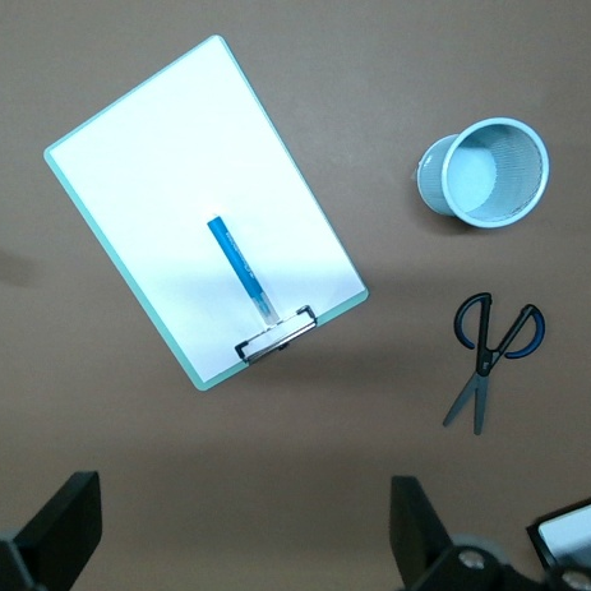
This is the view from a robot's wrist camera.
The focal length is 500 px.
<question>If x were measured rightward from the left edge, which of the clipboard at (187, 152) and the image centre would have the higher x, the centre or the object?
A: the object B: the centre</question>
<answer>B</answer>
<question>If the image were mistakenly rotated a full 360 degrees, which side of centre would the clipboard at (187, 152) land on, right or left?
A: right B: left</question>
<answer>B</answer>
